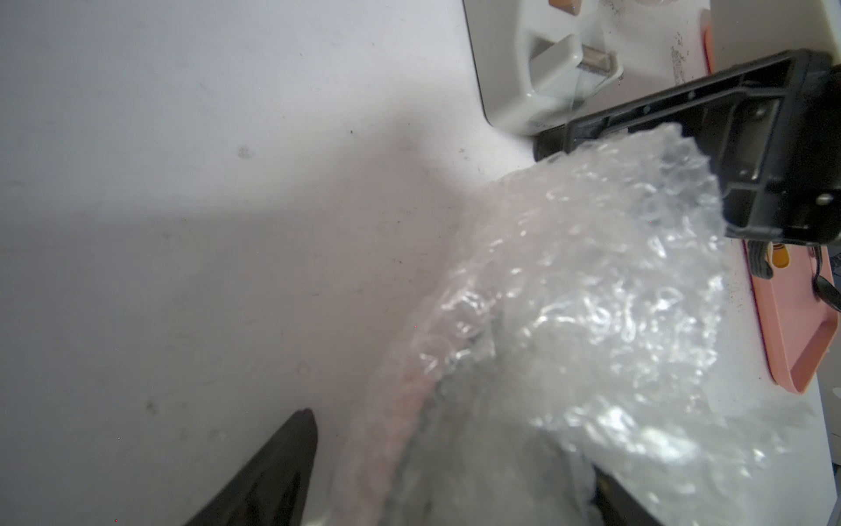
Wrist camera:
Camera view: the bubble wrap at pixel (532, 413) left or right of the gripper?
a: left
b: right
b: right
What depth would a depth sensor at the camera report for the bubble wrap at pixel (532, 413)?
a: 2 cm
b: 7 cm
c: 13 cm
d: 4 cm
b: 7 cm
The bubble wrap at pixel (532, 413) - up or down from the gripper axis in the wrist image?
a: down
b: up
b: up
